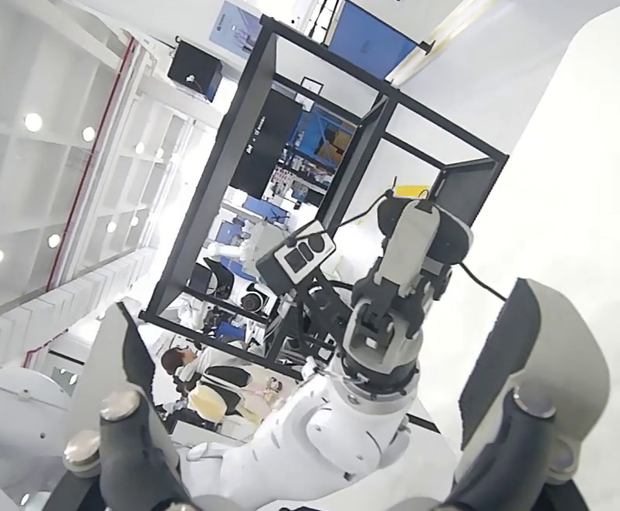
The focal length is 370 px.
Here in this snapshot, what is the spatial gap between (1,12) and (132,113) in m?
2.07

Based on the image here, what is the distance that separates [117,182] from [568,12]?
5.40 metres

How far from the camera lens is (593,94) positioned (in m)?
0.45

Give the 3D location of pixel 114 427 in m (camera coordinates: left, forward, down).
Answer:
(0.039, 0.075, 0.034)

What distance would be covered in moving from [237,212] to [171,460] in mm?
4458

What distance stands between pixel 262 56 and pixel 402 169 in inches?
92.05

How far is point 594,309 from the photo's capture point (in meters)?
0.33

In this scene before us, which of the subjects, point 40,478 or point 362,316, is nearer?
point 362,316

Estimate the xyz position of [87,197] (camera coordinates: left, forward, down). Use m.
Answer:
(2.836, 4.855, -0.697)

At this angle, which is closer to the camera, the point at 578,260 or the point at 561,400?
the point at 561,400

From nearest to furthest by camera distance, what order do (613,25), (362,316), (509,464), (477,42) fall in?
(509,464), (362,316), (613,25), (477,42)

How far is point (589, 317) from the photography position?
1.075 feet

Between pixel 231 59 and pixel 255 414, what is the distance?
377.6 cm

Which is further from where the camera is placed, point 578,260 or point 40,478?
point 40,478

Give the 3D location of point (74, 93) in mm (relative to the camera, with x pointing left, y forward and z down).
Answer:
(2669, 4272, -1803)

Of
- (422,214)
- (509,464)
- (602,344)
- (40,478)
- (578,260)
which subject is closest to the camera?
(509,464)

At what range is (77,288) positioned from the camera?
16.044 feet

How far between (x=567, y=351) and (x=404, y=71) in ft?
16.27

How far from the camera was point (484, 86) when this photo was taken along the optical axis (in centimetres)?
231.0

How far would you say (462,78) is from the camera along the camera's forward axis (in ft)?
8.91

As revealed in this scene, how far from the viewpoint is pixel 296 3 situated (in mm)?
4976

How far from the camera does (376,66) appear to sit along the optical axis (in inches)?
172.22

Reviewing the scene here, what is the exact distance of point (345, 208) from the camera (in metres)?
0.98
